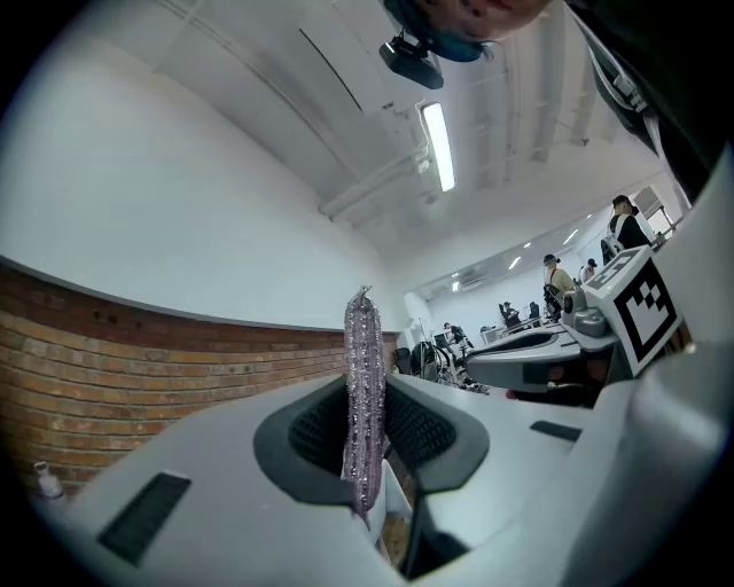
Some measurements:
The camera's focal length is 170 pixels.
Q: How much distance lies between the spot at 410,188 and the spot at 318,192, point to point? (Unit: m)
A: 1.33 metres
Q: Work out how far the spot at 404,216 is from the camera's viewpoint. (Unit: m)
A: Approximately 2.91 metres.
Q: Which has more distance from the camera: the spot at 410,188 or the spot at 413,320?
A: The spot at 413,320, it's more distant.
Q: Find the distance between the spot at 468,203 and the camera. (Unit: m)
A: It's 3.08 metres away.
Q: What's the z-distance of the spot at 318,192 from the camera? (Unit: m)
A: Close to 2.08 metres.
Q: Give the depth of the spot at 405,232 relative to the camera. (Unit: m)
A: Looks like 3.40 metres.
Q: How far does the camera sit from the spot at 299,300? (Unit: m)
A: Estimated at 1.18 metres.
